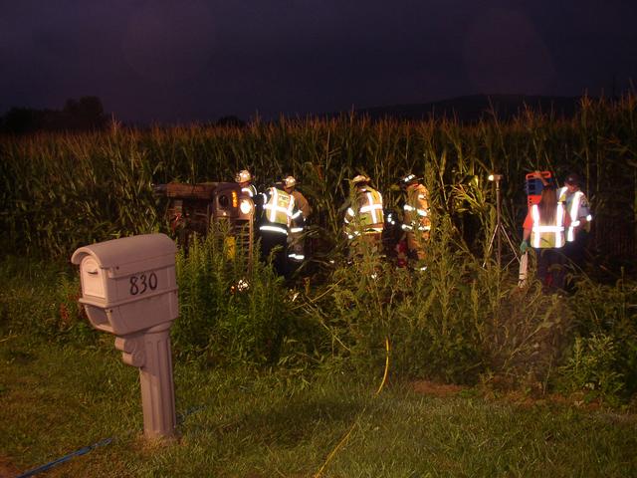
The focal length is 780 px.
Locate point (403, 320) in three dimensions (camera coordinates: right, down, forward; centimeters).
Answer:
(71, 68, 657)

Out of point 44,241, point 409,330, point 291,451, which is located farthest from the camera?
point 44,241

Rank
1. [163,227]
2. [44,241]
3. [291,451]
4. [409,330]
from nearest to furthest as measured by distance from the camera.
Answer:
[291,451], [409,330], [163,227], [44,241]

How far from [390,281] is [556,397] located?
6.09 ft

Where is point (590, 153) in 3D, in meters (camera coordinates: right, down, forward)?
(4.14, -1.29, 11.90)

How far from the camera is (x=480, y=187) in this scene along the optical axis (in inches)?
484

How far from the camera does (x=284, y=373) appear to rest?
6742 mm

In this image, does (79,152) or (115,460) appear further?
(79,152)

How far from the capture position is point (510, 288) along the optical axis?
6.65 meters

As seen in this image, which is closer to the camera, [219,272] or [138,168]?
[219,272]

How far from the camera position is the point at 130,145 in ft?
47.1

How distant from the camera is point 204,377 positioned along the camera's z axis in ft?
22.5

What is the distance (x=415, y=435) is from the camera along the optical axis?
4988 mm

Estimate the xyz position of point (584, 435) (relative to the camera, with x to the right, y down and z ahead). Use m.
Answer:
(1.66, 1.22, 4.88)

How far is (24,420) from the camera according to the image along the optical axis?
19.6ft

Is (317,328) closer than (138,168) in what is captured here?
Yes

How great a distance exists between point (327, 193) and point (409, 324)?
255 inches

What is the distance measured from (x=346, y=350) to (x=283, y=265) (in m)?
5.33

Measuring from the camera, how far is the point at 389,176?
13.2 meters

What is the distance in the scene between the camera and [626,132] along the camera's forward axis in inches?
451

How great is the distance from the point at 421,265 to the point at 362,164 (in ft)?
22.5

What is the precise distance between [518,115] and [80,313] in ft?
24.9

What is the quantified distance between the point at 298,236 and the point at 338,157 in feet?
6.93
